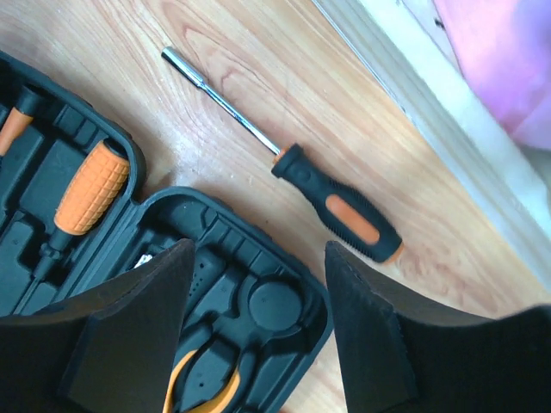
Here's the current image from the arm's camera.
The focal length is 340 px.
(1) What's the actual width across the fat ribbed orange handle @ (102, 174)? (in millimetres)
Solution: roughly 26 millimetres
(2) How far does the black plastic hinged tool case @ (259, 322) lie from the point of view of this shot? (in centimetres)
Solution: Maybe 22.3 centimetres.
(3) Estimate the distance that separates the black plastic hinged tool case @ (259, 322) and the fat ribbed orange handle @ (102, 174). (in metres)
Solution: The distance is about 0.137 metres.
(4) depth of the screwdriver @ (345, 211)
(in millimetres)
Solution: Around 201 millimetres.
